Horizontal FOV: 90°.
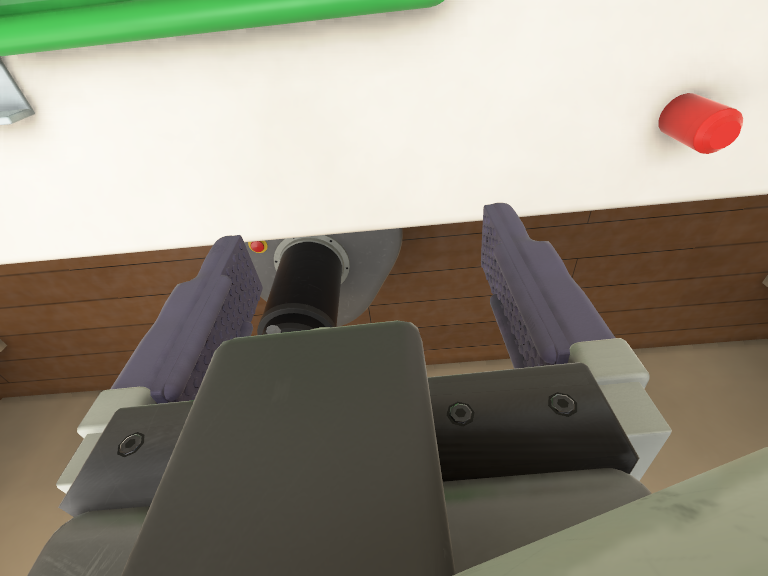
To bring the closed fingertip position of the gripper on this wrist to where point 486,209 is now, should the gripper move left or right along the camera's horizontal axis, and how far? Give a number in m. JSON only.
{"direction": "right", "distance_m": 0.046}

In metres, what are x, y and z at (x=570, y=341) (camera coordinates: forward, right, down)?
(0.089, 0.043, 0.012)

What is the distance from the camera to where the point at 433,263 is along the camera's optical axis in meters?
1.34

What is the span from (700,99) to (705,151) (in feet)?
0.15

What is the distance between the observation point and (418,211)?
1.322 ft

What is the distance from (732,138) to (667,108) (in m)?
0.06

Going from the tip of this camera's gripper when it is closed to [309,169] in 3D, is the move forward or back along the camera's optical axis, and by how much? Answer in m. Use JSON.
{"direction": "forward", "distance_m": 0.214}

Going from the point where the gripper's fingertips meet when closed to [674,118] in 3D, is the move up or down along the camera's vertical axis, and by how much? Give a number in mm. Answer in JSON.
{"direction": "up", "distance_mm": 131}

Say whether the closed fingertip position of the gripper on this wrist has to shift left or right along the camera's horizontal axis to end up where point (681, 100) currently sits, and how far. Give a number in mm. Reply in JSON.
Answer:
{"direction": "right", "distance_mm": 266}

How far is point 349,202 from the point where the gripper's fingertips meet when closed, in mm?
250

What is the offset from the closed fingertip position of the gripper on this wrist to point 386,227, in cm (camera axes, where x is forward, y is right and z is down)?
(26.0, 1.0, -5.0)

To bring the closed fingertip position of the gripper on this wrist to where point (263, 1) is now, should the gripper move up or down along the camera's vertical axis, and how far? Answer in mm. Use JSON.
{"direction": "up", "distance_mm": 176}

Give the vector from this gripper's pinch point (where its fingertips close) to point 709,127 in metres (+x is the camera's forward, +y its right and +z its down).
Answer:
(0.144, 0.265, -0.111)

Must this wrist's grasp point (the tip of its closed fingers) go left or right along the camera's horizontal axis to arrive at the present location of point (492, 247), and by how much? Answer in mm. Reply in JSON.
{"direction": "right", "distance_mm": 47}

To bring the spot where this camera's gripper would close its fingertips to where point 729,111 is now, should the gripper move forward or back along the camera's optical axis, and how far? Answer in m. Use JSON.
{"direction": "forward", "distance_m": 0.139}

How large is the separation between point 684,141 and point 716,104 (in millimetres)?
31

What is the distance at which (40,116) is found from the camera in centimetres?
33.5

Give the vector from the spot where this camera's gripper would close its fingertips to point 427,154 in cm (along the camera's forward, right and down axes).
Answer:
(20.7, 4.9, -11.2)

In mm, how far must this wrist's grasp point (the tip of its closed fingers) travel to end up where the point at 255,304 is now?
51

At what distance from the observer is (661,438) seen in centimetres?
7.2
